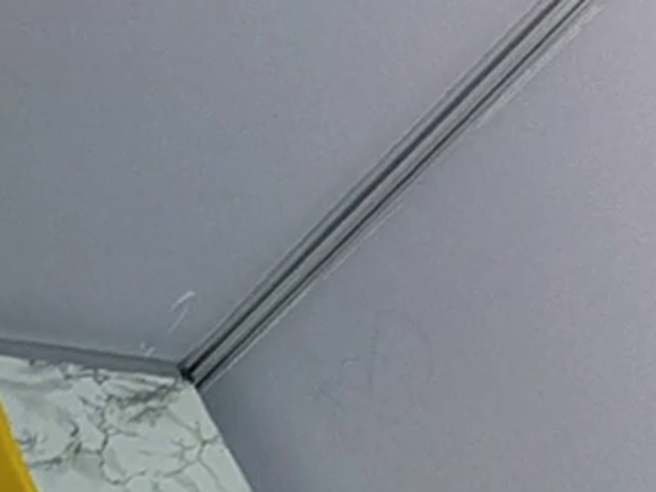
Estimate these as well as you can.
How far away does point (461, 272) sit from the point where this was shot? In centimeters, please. around 80.7 cm
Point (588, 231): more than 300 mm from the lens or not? yep
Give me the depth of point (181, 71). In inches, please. around 23.6 in
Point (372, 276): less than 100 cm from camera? yep
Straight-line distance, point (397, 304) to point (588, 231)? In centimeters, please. around 22.2 cm
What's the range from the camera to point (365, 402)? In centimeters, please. around 83.0 cm
